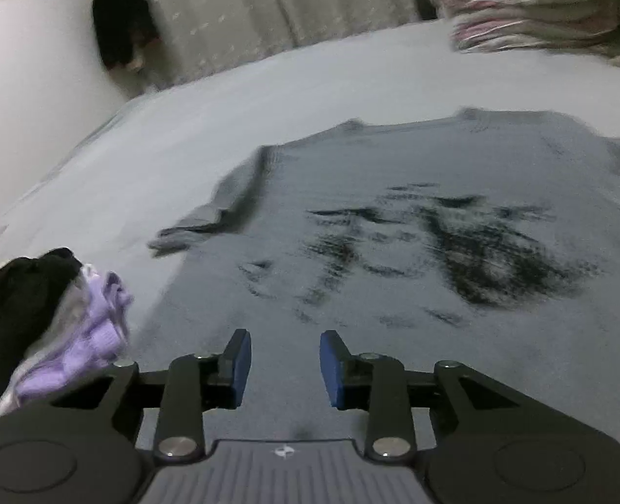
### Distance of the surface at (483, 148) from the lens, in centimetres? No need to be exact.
36 cm

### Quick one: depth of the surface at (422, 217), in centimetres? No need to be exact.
29 cm

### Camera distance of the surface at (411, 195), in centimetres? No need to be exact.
33 cm

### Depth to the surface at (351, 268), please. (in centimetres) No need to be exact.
27 cm

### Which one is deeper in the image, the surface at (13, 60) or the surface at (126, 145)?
the surface at (13, 60)

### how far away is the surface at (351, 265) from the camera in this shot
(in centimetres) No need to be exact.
27 cm

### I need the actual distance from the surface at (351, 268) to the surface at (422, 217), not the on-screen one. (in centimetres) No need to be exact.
8 cm

